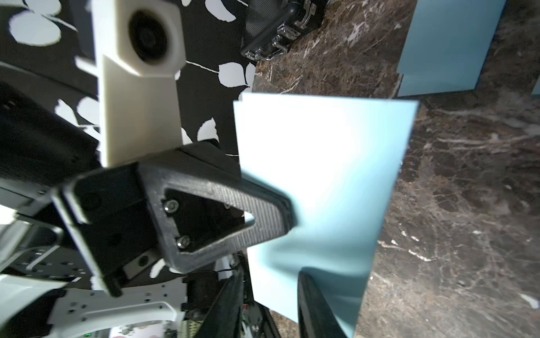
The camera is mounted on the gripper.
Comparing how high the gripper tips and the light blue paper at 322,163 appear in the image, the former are lower.
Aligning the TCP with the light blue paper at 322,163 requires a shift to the right.
